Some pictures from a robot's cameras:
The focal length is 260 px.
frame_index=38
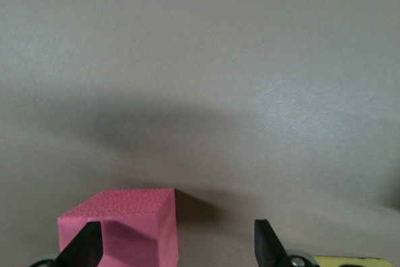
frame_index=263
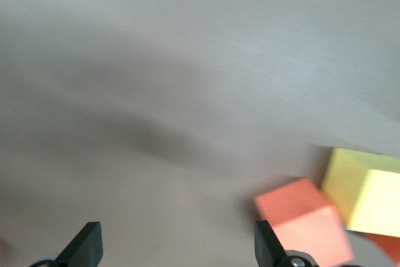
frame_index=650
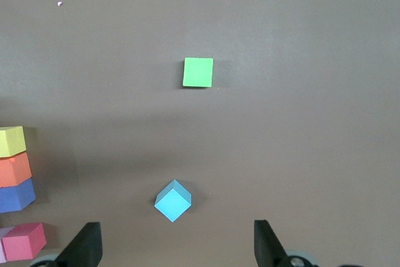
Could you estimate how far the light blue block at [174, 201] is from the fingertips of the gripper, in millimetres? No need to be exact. 439
